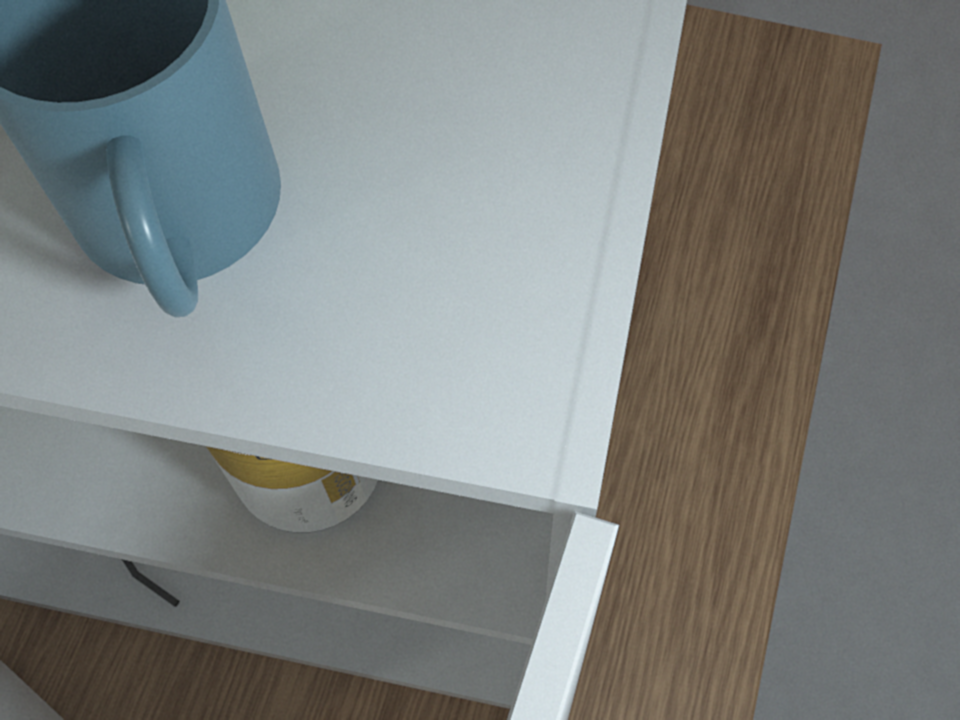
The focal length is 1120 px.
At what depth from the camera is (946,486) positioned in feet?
4.655

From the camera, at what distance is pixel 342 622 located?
719 millimetres

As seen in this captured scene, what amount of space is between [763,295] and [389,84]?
19.03 inches

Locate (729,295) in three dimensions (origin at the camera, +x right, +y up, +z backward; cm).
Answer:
(18.5, 4.8, -83.1)

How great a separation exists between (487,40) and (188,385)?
173mm

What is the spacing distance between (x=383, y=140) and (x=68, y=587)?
1.520 feet

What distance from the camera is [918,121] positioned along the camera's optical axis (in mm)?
1672

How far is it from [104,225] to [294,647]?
42.7 cm

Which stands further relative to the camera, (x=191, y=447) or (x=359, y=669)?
(x=359, y=669)

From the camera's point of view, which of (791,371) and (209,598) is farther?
(791,371)

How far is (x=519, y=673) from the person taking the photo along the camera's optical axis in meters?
0.701

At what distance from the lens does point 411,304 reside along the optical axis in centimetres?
37.5

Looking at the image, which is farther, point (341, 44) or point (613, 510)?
point (613, 510)

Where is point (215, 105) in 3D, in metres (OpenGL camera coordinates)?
(-0.077, 0.074, -0.326)

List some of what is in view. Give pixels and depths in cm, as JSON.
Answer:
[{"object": "mug", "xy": [146, 125], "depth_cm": 31.1}]

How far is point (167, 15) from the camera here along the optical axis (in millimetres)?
365

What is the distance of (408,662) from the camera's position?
70.6cm

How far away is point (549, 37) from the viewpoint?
424 millimetres
